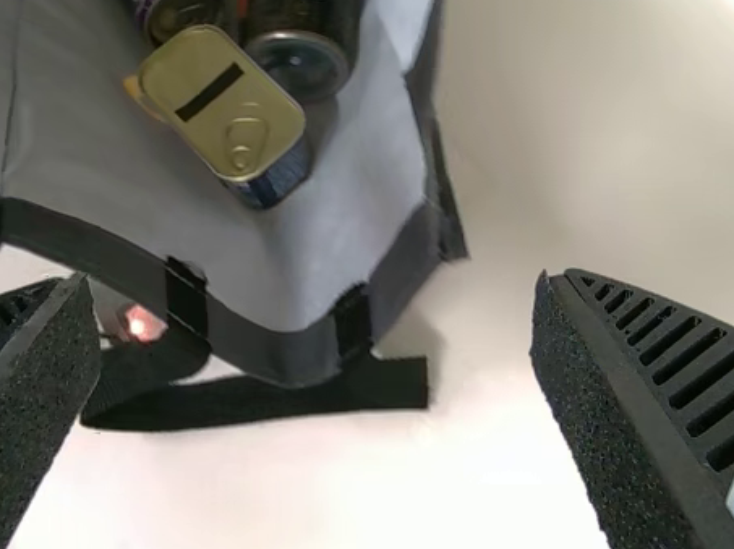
Question: how far away is the tin @ (x=226, y=106) from the camera in this shot
[1] 0.720 meters
[2] 0.334 meters
[3] 0.072 meters
[4] 0.155 meters
Answer: [2]

Question: how far away is pixel (x=112, y=446) from the camera in this shot
[1] 0.588 meters
[2] 0.329 meters
Answer: [2]

Question: how far away is pixel (x=46, y=175) from the camera in this shot
[1] 0.129 meters
[2] 0.257 meters
Answer: [2]

Question: how far away is pixel (x=240, y=41) from the camera in this shot
[1] 0.489 meters
[2] 0.349 meters
Answer: [2]

